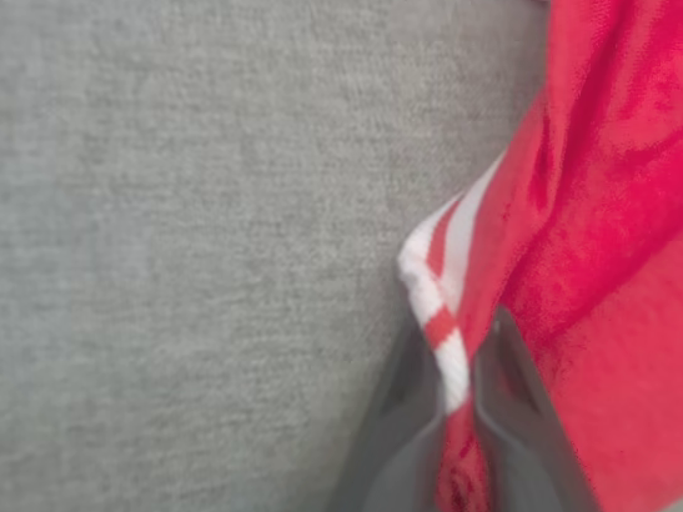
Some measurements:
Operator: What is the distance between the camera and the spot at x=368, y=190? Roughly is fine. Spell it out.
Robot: four inches
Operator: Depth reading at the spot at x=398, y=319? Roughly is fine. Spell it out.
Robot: four inches
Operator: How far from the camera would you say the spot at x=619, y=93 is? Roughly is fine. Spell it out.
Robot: four inches
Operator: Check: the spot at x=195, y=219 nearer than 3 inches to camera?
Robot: no
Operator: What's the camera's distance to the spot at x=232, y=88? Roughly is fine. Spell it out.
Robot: four inches
